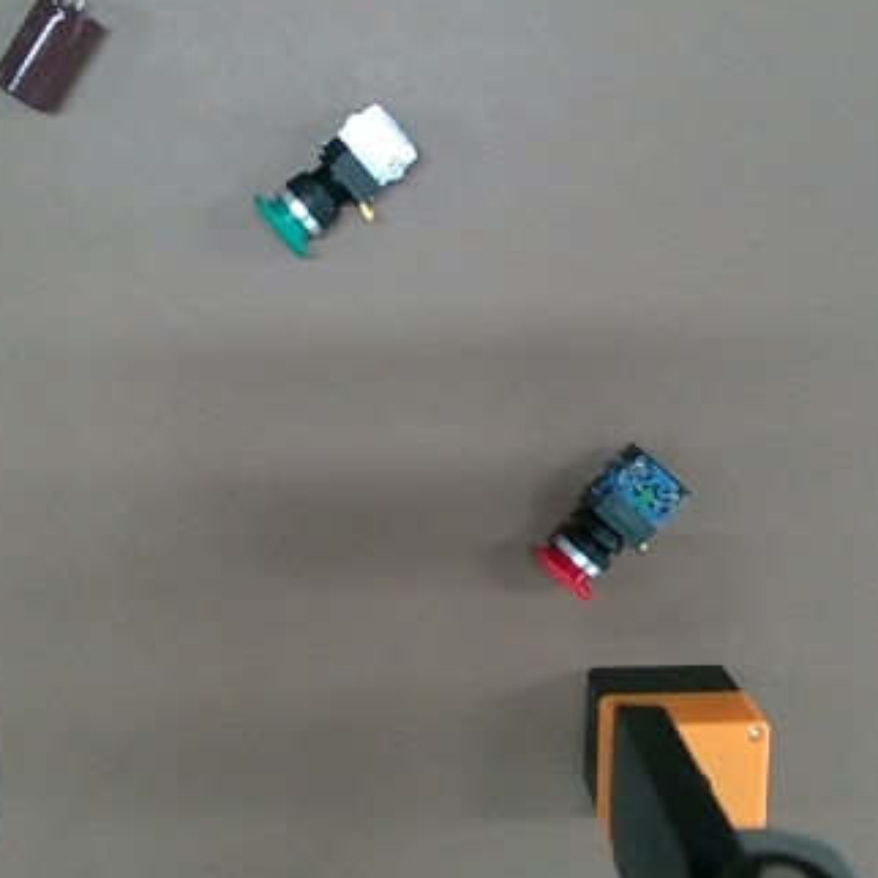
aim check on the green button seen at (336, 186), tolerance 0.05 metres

No

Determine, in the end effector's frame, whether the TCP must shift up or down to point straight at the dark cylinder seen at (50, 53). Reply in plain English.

In the gripper's frame, the vertical direction toward the dark cylinder seen at (50, 53) is up.

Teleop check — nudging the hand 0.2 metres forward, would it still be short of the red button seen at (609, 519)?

Yes

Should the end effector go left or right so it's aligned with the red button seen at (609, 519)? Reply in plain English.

Relative to my fingers, the red button seen at (609, 519) is on my right.

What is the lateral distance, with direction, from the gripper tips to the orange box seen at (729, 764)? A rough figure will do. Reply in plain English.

To be in line with the orange box seen at (729, 764), the fingertips should slide 7 inches to the right.

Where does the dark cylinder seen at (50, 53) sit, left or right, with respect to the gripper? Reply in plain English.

To line up with the dark cylinder seen at (50, 53), the gripper must shift left.

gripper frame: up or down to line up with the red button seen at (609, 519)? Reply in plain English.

In the end effector's frame, the vertical direction toward the red button seen at (609, 519) is down.

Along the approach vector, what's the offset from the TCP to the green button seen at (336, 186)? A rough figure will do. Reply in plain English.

The forward distance from the fingertips along the gripper's axis to the green button seen at (336, 186) is 14 inches.

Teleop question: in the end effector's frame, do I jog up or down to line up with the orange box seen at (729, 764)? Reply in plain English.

To aim directly at the orange box seen at (729, 764), the end effector must shift, in its own frame, down.

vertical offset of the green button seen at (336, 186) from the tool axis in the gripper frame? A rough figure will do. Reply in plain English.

The TCP, moving up or down in the gripper's frame to center on the green button seen at (336, 186), needs to go 4 inches up.

